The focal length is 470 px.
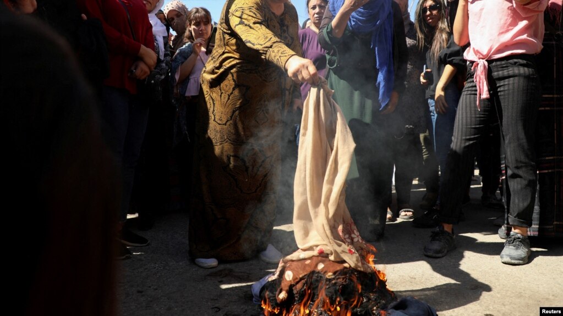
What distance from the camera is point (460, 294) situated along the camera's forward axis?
2.69 metres

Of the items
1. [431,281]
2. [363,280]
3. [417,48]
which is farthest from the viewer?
[417,48]

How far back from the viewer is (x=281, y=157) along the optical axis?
3533mm

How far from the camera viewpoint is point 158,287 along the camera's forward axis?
9.48 feet

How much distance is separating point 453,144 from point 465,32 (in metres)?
0.87

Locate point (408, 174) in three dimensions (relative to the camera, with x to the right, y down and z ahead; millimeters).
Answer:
(1285, 168, 4773)

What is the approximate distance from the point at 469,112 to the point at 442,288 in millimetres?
1362

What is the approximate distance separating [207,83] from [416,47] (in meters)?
2.75

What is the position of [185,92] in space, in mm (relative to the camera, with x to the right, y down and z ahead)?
(-915, -631, 4492)

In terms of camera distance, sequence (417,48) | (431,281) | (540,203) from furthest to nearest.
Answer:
(417,48)
(540,203)
(431,281)

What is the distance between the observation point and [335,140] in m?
2.36

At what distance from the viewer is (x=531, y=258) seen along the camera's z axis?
11.0 ft

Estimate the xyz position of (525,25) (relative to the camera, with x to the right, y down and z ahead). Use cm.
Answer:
(166, -91, 320)

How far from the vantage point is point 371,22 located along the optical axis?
3.72 metres

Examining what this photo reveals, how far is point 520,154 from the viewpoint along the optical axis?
10.8ft

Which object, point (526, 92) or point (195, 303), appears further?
point (526, 92)

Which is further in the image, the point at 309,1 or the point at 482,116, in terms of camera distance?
the point at 309,1

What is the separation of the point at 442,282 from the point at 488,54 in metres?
1.62

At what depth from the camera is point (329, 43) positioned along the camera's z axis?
3.80m

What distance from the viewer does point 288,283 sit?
7.50 feet

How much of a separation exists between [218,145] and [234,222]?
58 cm

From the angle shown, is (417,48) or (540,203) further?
(417,48)

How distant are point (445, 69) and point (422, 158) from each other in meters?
1.46
